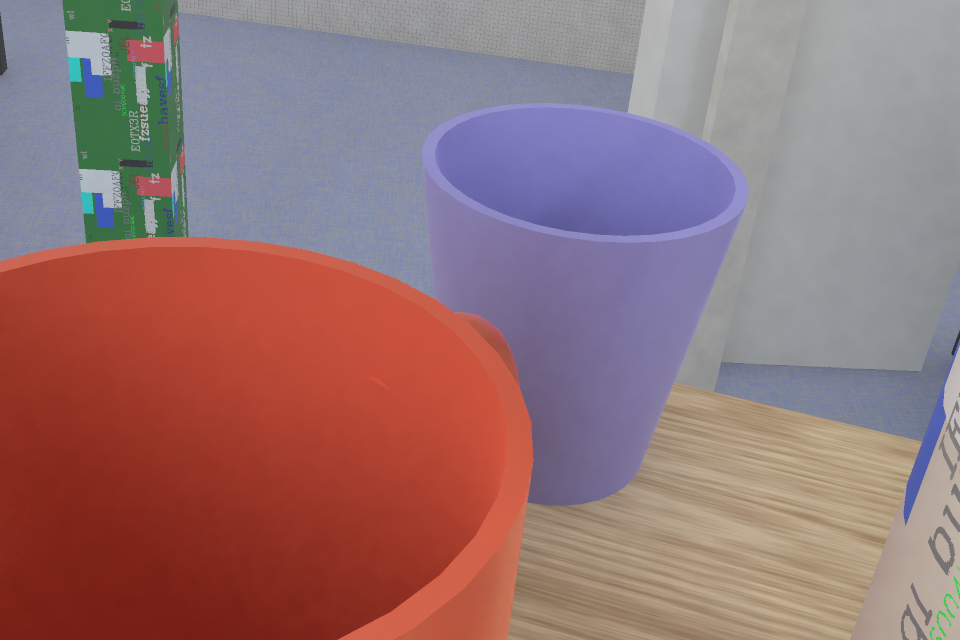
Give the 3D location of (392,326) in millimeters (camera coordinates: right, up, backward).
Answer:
(-13, -1, -167)

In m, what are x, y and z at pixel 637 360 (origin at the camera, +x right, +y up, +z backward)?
(0.035, -0.009, -0.261)

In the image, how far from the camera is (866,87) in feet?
5.746

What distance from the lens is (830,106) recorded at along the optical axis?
1.765m

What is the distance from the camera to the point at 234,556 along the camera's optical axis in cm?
20.2

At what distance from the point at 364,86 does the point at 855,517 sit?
277.5 cm

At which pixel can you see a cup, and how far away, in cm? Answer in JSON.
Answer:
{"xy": [577, 289], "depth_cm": 24.4}

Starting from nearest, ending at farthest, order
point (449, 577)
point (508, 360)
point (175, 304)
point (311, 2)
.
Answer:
point (449, 577)
point (175, 304)
point (508, 360)
point (311, 2)

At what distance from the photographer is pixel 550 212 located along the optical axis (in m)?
0.308

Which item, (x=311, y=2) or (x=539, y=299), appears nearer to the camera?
(x=539, y=299)

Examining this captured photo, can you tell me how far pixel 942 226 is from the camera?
188.6 cm

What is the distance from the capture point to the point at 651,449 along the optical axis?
310mm

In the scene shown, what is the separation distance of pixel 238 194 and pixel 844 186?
120.1 cm

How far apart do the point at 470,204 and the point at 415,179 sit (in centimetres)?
230.1

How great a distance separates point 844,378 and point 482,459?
6.407 feet

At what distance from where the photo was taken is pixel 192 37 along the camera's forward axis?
315.9 centimetres

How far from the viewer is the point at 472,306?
259mm

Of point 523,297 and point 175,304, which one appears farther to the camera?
point 523,297
